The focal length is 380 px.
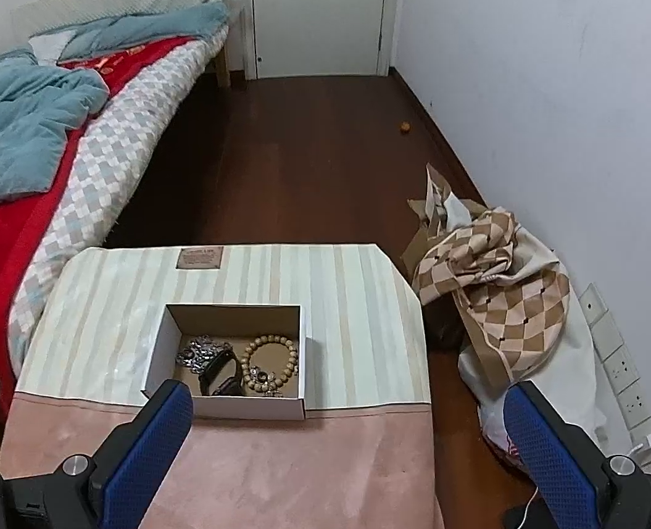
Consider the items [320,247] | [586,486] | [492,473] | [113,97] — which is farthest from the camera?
[113,97]

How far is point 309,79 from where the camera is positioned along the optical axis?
7.355 feet

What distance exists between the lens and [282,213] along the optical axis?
4.482 ft

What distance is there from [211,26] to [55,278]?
5.037 feet

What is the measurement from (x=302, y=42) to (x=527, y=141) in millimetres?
1715

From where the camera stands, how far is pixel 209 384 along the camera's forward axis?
44.7 cm

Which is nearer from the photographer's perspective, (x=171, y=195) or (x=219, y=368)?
(x=219, y=368)

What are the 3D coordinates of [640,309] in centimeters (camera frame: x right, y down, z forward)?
(64.2, 8.8, 57.9)

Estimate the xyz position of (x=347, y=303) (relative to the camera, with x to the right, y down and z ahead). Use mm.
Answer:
(31, 55, 538)

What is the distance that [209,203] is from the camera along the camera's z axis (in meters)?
1.401

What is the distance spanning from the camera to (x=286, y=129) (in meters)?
1.786

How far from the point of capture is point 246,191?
1451 millimetres

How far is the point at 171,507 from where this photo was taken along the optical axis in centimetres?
34.2

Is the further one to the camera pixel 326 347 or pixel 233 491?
pixel 326 347

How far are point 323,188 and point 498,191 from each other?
0.657m

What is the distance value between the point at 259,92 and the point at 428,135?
104.4 centimetres

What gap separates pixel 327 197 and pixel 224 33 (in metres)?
1.093

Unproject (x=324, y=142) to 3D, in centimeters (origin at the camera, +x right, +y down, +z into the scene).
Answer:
(-0.7, -55.9, 169.4)

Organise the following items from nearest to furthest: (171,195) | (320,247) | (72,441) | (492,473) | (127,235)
(72,441)
(320,247)
(492,473)
(127,235)
(171,195)

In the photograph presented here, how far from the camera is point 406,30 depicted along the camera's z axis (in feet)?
6.190

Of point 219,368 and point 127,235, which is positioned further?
point 127,235

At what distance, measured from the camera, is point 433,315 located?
910mm

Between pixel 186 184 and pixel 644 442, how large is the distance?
1693 millimetres
